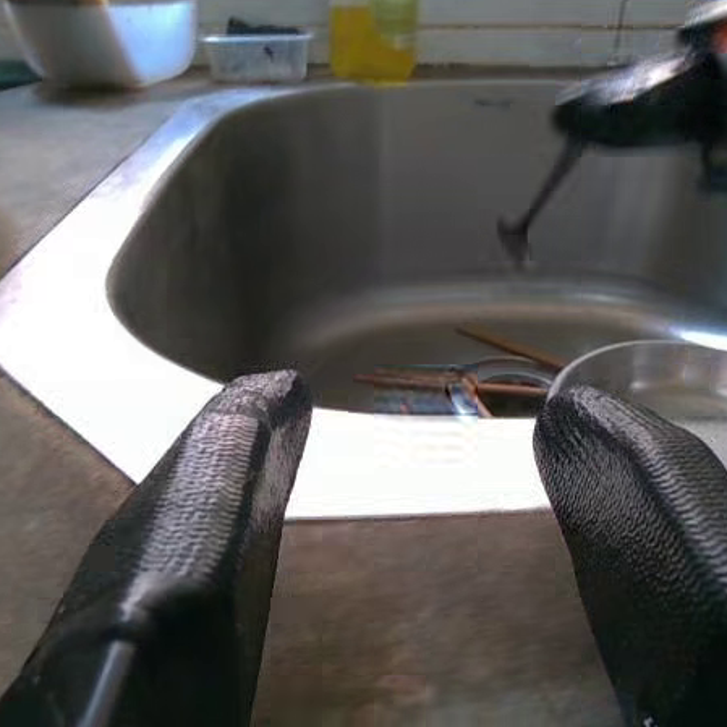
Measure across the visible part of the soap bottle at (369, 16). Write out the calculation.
Real size ≈ 6.5 cm
Edge pixels: (331, 16), (416, 16)
Apparent size = 416 - 331 = 85 px
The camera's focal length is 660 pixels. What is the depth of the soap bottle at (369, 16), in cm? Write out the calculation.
Depth = focal length × real size / apparent size = 660 × 6.5 / 85 = 50.5 cm
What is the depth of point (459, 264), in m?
0.590
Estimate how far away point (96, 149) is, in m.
0.338
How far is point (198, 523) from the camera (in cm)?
6.4
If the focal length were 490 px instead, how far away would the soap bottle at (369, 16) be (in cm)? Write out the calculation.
Depth = focal length × real size / apparent size = 490 × 6.5 / 85 = 37.5 cm
